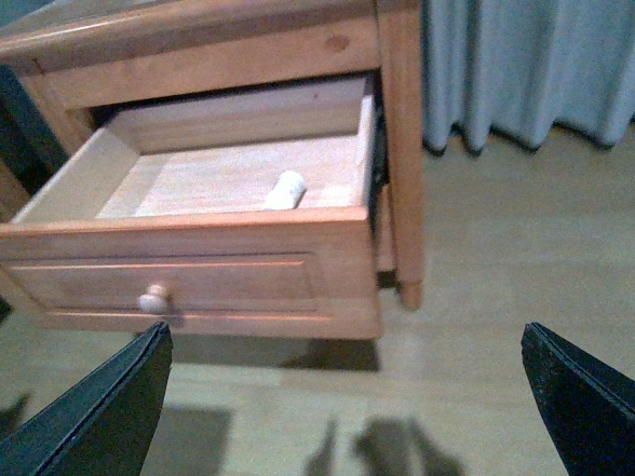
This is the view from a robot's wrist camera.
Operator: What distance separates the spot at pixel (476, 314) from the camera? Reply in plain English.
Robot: About 69.8 cm from the camera.
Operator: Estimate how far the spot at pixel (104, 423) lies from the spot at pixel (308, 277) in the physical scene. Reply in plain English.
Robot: About 25.1 cm.
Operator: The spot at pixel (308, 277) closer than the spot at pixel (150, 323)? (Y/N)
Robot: Y
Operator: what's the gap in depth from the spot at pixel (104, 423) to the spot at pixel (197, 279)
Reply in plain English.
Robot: Approximately 26.8 cm.
